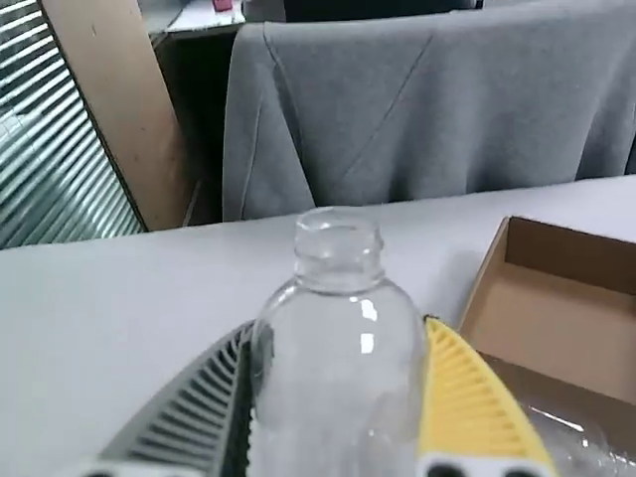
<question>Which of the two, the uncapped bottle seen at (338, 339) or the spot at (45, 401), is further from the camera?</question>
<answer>The spot at (45, 401).</answer>
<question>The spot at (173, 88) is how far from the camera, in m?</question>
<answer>1.348 m.</answer>
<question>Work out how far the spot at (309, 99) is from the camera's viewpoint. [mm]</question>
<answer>469 mm.</answer>
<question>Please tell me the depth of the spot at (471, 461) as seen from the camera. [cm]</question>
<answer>9.2 cm.</answer>
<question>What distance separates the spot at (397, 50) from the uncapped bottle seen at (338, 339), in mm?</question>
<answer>373 mm.</answer>
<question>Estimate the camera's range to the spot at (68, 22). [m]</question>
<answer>0.879 m.</answer>
